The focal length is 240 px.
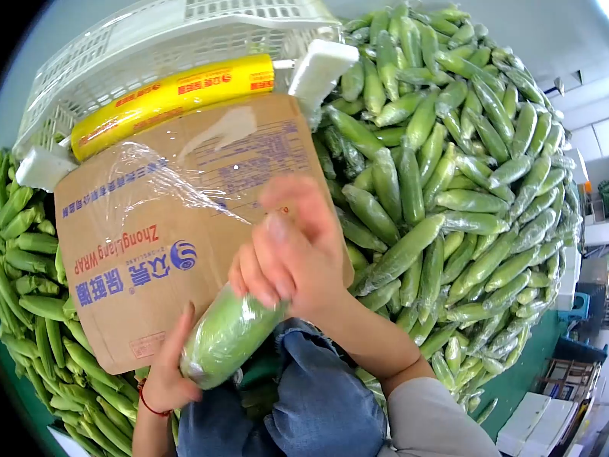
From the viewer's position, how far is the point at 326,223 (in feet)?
0.54

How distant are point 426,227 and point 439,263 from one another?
0.13m

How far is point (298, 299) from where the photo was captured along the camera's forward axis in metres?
0.16

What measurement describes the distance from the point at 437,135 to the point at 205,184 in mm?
535

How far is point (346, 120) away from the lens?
524 millimetres

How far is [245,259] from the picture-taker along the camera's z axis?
15.5 cm

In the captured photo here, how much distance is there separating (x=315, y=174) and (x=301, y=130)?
0.254 feet

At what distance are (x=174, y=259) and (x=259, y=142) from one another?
210 millimetres

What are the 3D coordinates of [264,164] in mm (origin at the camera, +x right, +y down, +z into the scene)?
(-60, -94, 337)

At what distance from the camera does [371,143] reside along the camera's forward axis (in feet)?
1.81

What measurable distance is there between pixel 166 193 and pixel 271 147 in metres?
0.17

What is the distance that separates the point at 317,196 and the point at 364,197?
0.39m

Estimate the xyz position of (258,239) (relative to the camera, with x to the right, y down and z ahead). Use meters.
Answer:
(-0.031, 0.008, 0.155)

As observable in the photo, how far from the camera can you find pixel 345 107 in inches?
21.67

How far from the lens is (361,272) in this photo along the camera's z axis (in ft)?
1.90

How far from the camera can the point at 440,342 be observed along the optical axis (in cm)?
58.5

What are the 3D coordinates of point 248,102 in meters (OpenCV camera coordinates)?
(-0.094, -0.199, 0.331)

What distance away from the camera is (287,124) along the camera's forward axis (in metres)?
0.35
